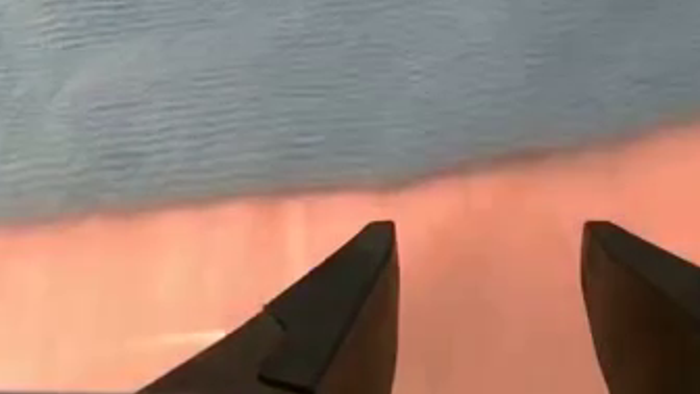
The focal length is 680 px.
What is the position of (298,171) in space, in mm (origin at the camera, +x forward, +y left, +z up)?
(142, 10, 5)

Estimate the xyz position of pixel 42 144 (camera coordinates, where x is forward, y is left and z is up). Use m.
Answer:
(0.151, 0.064, 0.011)

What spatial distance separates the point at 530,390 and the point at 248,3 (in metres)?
0.100

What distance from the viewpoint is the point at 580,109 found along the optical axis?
133 mm

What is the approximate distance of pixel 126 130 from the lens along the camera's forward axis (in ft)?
0.482

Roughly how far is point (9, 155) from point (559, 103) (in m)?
0.117

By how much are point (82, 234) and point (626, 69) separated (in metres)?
0.121

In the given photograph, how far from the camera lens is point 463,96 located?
0.136 meters

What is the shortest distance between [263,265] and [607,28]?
0.087 meters

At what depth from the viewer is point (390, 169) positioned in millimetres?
140

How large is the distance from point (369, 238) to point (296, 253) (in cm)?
5.0

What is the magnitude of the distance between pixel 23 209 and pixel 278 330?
10.3 centimetres

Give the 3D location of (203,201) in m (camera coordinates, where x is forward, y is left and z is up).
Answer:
(0.149, 0.031, -0.001)

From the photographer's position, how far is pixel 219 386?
6.1 cm

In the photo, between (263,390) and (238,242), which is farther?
(238,242)

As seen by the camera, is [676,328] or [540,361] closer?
[676,328]

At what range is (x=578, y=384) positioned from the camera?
0.134 meters

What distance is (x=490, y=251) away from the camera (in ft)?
0.458

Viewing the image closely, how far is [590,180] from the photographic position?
13.7 centimetres

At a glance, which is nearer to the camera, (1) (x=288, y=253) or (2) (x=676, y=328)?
(2) (x=676, y=328)

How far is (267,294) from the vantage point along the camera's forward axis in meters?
0.146
